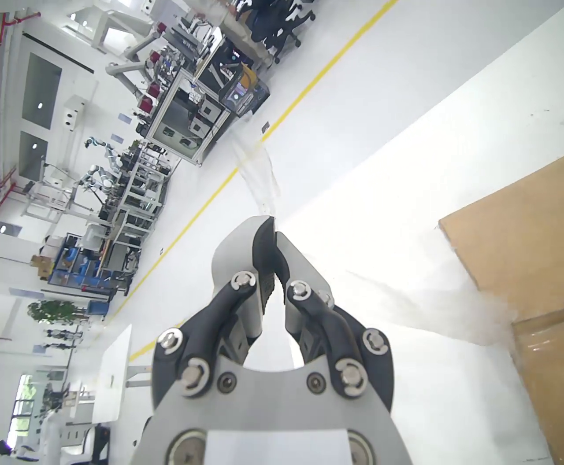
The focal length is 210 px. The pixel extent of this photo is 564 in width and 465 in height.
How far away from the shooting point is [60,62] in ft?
12.77

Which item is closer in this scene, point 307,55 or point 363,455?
point 363,455

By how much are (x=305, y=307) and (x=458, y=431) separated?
39.5 centimetres

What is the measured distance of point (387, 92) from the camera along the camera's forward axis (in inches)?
48.70

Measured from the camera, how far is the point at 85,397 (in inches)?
105.11

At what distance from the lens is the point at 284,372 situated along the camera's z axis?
60mm

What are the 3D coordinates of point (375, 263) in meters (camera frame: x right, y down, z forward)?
(0.206, 0.058, 0.423)

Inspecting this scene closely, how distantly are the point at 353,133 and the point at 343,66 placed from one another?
742mm

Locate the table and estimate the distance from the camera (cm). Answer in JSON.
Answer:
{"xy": [397, 176], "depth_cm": 44.1}

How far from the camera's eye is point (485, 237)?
0.631ft

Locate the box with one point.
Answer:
(519,246)

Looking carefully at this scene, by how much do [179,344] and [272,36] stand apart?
10.638 feet

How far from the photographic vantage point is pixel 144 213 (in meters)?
4.20

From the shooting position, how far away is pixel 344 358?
0.06 m

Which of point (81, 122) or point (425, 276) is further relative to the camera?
point (81, 122)

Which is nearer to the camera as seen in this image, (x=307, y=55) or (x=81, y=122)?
(x=307, y=55)

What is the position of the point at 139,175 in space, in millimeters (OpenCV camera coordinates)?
(-2810, -1230, 4284)

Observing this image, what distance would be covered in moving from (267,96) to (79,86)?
4.87 metres

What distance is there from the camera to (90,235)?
3989 mm
